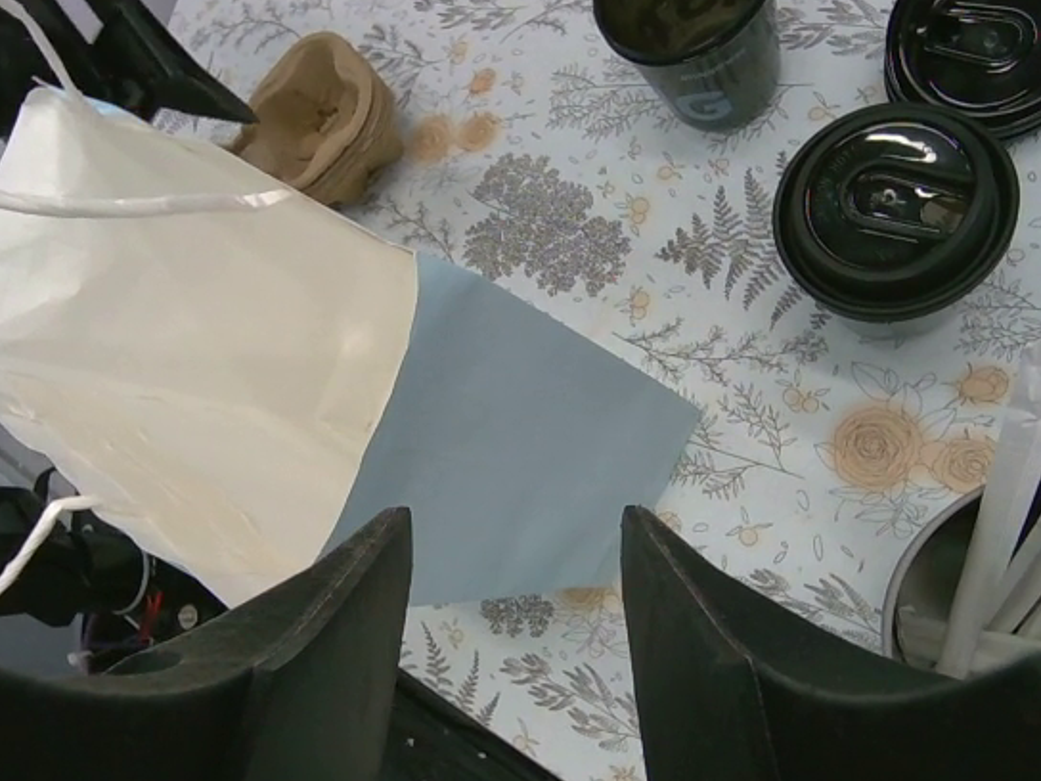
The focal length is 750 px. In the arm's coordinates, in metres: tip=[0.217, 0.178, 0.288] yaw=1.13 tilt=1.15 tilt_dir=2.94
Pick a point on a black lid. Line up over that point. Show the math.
Black lid: pixel (896, 203)
Where the gripper would land: (771, 566)
Offset right in the picture ≈ 0.075 m
Offset up in the picture ≈ 0.134 m
Picture right, in the arm's axes = (cos(yaw), sin(yaw)) = (cos(1.13), sin(1.13)) = (0.427, 0.904)
Picture up, in the arm's axes = (-sin(yaw), cos(yaw)) = (-0.904, 0.427)
Move = offset right × picture right + offset up × picture up = 0.075 × (0.427, 0.904) + 0.134 × (-0.904, 0.427) = (-0.089, 0.125) m
Target = tip + move = (0.217, 0.178) + (-0.089, 0.125) = (0.128, 0.303) m
Length of the move = √((-0.089)² + 0.125²) = 0.153 m
Lined up before the move (within 0.02 m)? 0.153 ≥ 0.02, so no
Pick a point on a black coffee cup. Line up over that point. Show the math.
Black coffee cup: pixel (693, 22)
Where the gripper would land: (771, 566)
Offset right in the picture ≈ -0.016 m
Offset up in the picture ≈ 0.309 m
Picture right, in the arm's axes = (cos(yaw), sin(yaw)) = (cos(1.13), sin(1.13)) = (0.427, 0.904)
Picture up, in the arm's axes = (-sin(yaw), cos(yaw)) = (-0.904, 0.427)
Move = offset right × picture right + offset up × picture up = -0.016 × (0.427, 0.904) + 0.309 × (-0.904, 0.427) = (-0.286, 0.117) m
Target = tip + move = (0.217, 0.178) + (-0.286, 0.117) = (-0.069, 0.295) m
Length of the move = √((-0.286)² + 0.117²) = 0.309 m
Lined up before the move (within 0.02 m)? 0.309 ≥ 0.02, so no
